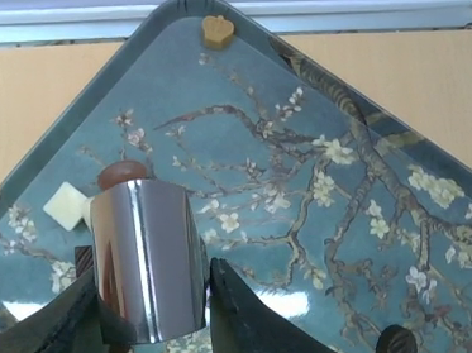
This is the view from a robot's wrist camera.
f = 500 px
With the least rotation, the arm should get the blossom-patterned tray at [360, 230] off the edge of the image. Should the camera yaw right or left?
left
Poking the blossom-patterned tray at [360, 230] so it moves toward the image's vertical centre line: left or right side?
right
